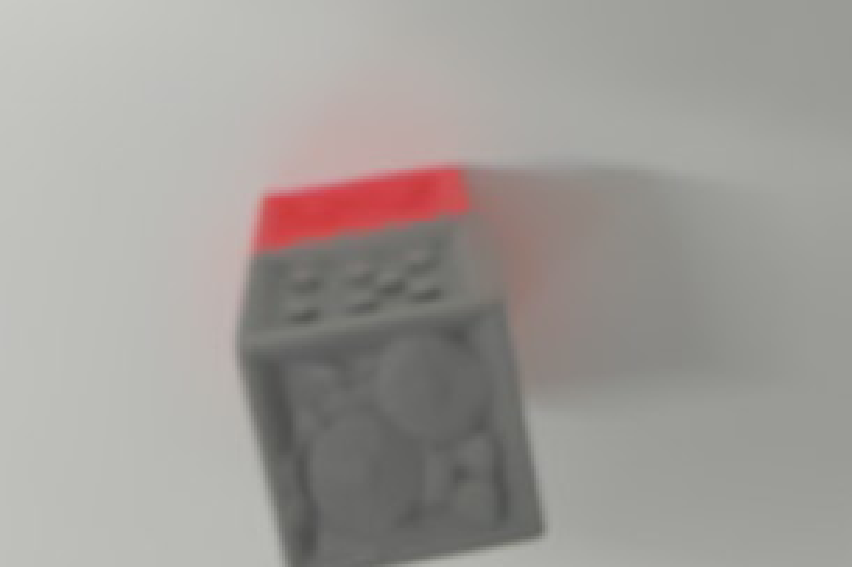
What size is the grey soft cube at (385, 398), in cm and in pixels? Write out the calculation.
Real size ≈ 7.4 cm
Edge pixels: (352, 232), (418, 558)
Size in the image = √((418 - 352)² + (558 - 232)²) = 333 px
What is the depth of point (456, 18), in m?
0.362
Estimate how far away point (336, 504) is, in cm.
28.3
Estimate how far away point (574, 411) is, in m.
0.390
